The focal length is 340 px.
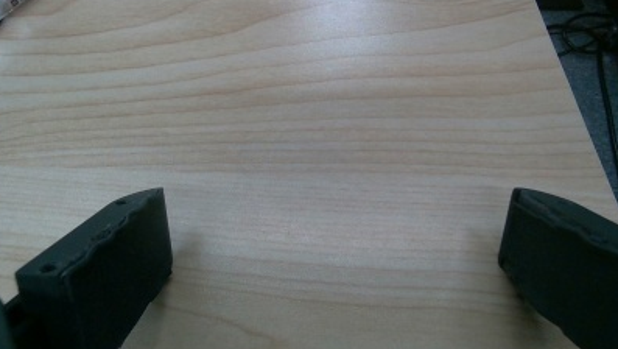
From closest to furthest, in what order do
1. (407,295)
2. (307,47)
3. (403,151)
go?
(407,295) < (403,151) < (307,47)

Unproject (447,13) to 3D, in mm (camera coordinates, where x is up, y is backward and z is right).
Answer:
(69, -145, 59)

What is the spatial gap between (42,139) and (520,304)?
0.505 ft

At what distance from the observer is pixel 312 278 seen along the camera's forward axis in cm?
9.5

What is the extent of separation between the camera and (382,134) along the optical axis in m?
0.12

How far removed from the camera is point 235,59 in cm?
13.2

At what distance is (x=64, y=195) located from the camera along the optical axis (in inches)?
4.13

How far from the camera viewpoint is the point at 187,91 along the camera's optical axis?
0.12 metres

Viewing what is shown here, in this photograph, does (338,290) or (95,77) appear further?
(95,77)

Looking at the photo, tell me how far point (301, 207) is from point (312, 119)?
0.110 feet

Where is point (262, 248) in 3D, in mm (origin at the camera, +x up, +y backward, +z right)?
(-22, -99, -14)

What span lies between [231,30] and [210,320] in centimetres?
11.0

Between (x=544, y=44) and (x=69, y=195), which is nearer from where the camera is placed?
(x=69, y=195)

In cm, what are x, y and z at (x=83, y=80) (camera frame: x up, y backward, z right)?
(3.6, -12.6, -8.5)

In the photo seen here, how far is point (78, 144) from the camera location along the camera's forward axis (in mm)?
114

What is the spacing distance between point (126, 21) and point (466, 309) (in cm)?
16.4

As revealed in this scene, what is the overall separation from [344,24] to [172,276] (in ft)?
0.38

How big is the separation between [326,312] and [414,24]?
0.12 meters

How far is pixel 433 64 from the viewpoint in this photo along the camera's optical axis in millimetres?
131

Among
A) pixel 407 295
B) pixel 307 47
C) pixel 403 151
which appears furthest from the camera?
pixel 307 47

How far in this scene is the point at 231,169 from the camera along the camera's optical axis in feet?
0.36

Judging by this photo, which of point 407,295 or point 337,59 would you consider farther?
point 337,59

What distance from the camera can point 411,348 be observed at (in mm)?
87
